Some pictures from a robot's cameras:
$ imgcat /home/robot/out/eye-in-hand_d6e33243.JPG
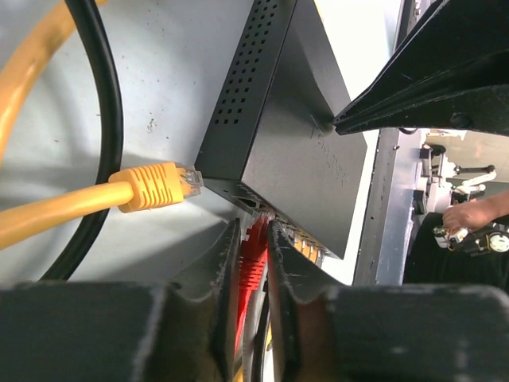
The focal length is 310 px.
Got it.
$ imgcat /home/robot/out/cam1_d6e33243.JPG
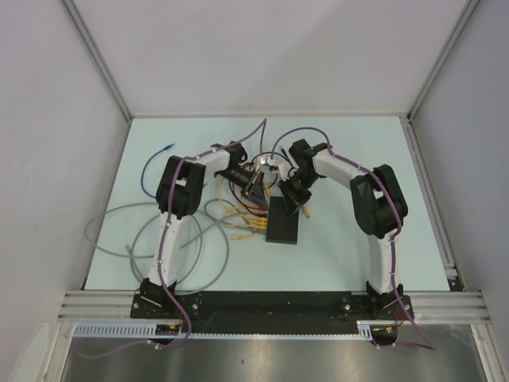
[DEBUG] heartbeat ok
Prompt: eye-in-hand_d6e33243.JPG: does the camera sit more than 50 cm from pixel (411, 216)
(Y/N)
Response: Y.

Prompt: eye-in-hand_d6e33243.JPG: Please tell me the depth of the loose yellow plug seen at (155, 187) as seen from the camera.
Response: 9.0 cm.

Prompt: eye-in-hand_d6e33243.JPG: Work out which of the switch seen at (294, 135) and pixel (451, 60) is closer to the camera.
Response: Pixel (451, 60).

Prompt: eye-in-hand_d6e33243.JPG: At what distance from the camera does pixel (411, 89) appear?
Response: 12.9 cm.

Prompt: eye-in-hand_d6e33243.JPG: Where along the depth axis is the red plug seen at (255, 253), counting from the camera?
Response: 14.4 cm.

